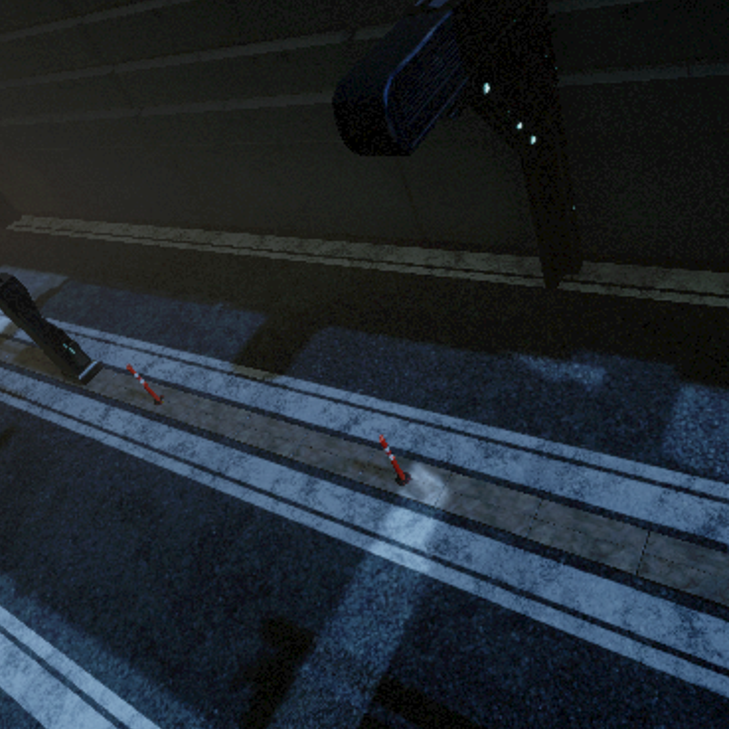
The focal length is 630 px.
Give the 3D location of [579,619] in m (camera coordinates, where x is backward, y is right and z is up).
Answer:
(-6.61, 2.28, -2.68)

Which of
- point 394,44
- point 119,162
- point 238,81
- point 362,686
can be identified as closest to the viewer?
point 394,44

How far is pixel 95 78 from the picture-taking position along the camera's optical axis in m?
13.1

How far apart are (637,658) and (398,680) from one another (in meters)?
2.48

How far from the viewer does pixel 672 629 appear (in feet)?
20.4

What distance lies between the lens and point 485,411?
29.1ft

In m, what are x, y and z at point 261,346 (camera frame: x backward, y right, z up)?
(-11.66, -1.86, 0.33)

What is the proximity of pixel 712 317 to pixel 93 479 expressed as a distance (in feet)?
32.7

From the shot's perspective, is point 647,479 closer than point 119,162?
Yes

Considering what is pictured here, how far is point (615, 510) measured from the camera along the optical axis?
23.9ft

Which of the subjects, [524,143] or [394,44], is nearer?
[394,44]

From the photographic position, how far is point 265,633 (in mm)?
7792

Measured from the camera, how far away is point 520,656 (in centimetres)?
657

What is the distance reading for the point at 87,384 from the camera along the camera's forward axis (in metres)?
12.7

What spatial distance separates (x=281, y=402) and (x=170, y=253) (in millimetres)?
6716

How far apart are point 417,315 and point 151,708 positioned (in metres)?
6.76

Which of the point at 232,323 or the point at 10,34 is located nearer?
the point at 232,323

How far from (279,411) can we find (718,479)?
636cm

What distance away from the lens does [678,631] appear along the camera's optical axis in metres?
6.20

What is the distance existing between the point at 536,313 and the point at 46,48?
11369mm

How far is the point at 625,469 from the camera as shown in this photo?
7.55 m

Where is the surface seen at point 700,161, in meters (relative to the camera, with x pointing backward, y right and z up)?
(-8.15, 4.45, 2.69)

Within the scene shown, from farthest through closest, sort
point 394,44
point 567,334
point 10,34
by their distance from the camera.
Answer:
point 10,34 > point 567,334 > point 394,44
